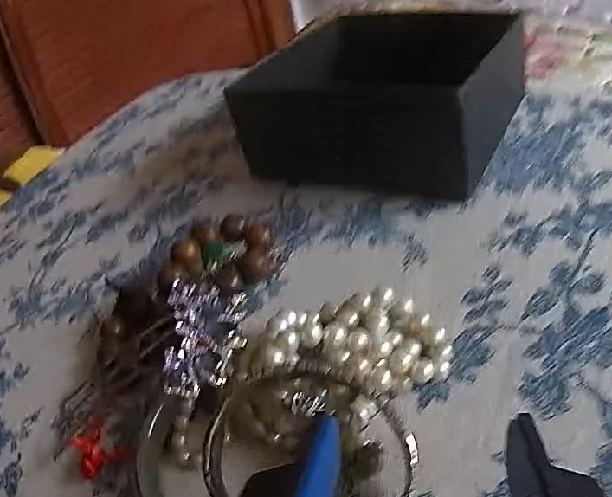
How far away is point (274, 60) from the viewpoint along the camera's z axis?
29.7 centimetres

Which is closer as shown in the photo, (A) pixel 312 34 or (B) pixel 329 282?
(B) pixel 329 282

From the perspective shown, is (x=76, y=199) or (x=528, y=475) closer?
(x=528, y=475)

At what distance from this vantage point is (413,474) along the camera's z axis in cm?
13.5

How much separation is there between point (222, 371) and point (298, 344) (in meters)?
0.03

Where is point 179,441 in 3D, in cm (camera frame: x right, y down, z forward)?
(-4.6, 6.4, 17.3)

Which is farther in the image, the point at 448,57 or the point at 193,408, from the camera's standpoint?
the point at 448,57

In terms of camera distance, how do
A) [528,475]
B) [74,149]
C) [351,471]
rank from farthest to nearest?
[74,149] → [351,471] → [528,475]

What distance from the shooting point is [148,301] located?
22.4cm

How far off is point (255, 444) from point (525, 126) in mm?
223

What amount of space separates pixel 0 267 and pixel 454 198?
0.29m

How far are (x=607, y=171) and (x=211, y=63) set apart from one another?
123.2cm

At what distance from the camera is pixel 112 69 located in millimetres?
1051

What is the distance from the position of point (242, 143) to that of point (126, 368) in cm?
13.6

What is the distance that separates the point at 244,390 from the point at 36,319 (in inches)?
6.34

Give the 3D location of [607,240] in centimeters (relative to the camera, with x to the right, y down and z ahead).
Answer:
(12.3, -0.5, 19.4)

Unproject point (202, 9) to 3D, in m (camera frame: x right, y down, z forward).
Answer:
(-0.283, -0.597, 1.240)

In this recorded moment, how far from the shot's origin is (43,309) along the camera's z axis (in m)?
0.27

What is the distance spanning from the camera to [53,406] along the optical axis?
0.21 meters

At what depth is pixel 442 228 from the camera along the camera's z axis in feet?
0.74

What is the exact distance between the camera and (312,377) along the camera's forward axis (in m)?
0.16

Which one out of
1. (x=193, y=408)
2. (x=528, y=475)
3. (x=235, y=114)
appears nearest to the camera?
(x=528, y=475)

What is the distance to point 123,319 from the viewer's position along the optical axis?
22.1cm
